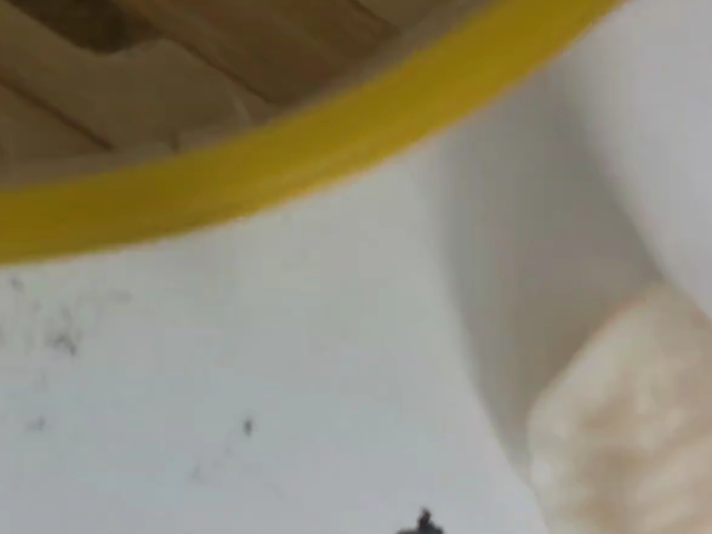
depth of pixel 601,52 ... 16.4 centimetres
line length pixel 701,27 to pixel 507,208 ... 3.7 centimetres
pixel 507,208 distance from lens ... 16.5 centimetres
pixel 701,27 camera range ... 16.7 centimetres
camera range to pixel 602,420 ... 15.1 centimetres
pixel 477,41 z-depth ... 11.8 centimetres
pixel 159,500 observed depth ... 16.0 centimetres
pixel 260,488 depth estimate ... 16.3 centimetres
